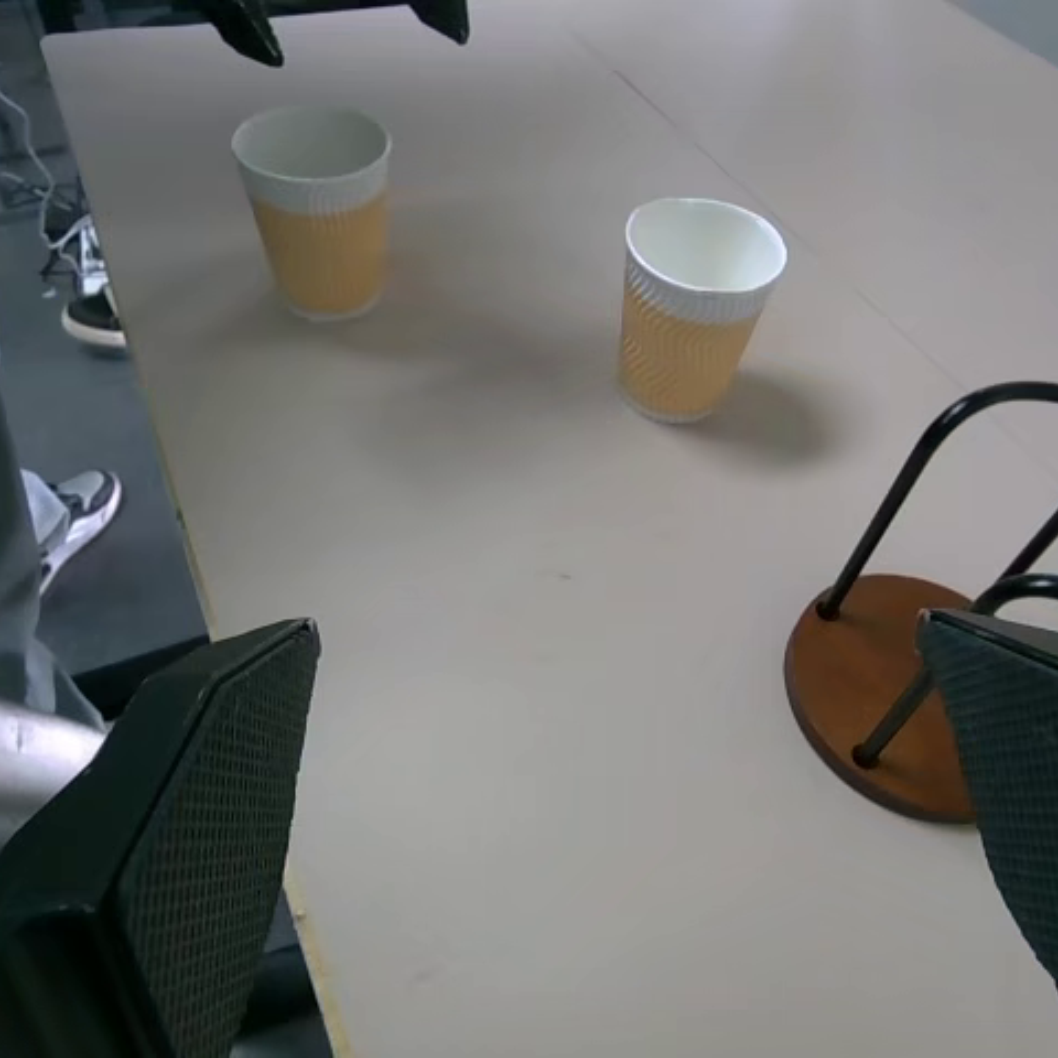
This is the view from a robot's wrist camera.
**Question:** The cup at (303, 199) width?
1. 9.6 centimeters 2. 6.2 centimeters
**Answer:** 2

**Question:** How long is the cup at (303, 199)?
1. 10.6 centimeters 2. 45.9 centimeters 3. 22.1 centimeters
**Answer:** 1

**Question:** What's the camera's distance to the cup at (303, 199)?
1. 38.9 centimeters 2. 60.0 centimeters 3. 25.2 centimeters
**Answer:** 1

